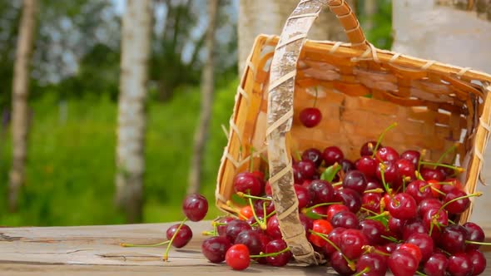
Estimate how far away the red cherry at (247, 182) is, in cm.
90.2
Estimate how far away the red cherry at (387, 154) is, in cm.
94.2
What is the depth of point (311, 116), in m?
1.01
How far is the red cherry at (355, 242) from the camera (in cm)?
79.6
